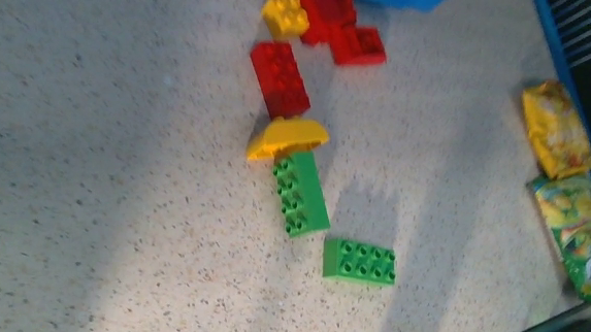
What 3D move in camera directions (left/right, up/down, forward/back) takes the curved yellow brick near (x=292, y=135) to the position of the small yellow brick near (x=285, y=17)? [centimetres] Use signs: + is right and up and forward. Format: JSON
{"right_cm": -0.3, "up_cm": 11.4, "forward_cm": 4.0}
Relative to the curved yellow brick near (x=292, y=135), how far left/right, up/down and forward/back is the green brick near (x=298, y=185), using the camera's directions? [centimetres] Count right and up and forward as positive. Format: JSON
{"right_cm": 0.5, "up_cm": -3.9, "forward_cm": -0.2}
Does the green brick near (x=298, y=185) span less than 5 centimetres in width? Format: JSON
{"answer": true}
